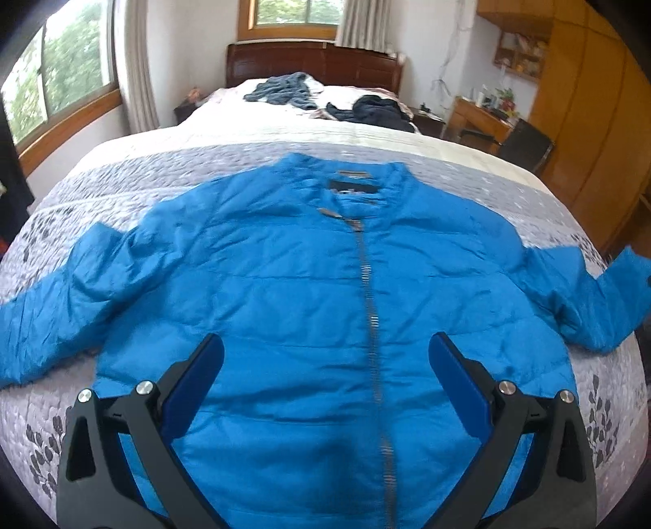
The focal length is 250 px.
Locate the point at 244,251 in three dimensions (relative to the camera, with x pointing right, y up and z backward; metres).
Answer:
(-0.077, 0.018, -0.225)

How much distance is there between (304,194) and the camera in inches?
10.94

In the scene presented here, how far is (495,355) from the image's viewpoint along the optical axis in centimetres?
17.0

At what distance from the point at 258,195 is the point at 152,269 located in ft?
0.453

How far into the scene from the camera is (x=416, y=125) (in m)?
2.067

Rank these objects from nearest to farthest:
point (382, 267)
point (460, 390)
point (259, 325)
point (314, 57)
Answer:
point (460, 390)
point (259, 325)
point (382, 267)
point (314, 57)

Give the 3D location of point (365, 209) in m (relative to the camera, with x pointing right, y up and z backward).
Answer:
(0.043, 0.068, -0.274)

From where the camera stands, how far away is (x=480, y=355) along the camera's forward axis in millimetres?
171

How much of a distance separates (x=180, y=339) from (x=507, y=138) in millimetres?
2164

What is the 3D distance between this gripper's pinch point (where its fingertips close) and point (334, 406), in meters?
0.051

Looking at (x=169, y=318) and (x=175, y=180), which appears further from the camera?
(x=175, y=180)

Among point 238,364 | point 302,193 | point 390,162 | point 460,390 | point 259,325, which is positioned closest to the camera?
point 460,390

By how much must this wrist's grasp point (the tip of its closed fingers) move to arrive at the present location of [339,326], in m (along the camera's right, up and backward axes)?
(0.009, -0.008, -0.054)

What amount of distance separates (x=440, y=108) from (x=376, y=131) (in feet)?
8.117

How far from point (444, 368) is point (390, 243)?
17.2 centimetres

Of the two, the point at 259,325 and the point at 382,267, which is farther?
the point at 382,267

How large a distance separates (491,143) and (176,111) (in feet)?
9.293

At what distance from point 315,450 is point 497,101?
3.228 metres

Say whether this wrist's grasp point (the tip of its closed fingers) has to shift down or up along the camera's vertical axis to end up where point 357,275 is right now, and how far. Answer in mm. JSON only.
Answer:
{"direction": "up", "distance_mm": 30}

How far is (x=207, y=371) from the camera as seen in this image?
0.089 m

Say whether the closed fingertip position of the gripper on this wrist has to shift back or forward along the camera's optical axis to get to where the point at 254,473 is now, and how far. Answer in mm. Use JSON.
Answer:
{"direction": "back", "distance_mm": 27}

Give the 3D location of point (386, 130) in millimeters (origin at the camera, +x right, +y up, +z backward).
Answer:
(142, 336, -526)

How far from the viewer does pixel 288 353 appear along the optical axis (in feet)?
0.536

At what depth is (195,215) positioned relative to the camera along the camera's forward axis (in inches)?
9.32

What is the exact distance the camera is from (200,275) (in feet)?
0.653

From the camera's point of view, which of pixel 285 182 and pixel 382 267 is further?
pixel 285 182

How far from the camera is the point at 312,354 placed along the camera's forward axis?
16.5 centimetres
